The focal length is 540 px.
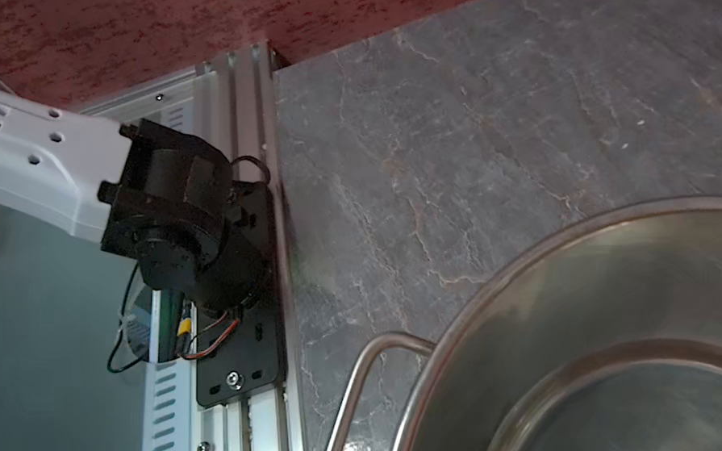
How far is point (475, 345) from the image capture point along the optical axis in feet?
0.817

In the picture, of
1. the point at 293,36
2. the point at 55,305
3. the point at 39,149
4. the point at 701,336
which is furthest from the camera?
the point at 293,36

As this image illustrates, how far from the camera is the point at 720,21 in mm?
479

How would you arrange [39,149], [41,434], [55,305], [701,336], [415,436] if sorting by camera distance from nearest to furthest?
1. [415,436]
2. [701,336]
3. [39,149]
4. [41,434]
5. [55,305]

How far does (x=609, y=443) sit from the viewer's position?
327 millimetres

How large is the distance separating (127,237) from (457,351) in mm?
254

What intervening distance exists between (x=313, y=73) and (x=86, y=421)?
380 millimetres

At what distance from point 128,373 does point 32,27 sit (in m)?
0.375

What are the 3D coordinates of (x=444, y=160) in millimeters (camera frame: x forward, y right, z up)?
(509, 82, 57)

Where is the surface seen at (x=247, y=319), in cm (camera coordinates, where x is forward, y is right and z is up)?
(47.9, -8.8, -7.4)

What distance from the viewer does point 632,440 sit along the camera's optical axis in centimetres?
32.2

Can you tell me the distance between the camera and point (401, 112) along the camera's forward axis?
562 millimetres

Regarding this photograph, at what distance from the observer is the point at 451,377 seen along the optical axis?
241 millimetres

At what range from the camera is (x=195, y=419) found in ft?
1.496

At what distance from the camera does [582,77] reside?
19.82 inches

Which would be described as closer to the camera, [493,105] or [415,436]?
[415,436]

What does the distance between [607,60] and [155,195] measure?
0.408 meters

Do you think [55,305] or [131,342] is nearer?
[131,342]

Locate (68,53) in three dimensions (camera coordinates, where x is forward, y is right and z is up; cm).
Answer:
(69.6, -30.6, 17.2)

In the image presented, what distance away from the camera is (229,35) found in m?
0.692

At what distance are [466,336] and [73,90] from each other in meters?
0.643

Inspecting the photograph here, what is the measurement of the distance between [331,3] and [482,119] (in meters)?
0.253

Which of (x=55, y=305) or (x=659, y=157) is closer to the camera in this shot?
(x=659, y=157)
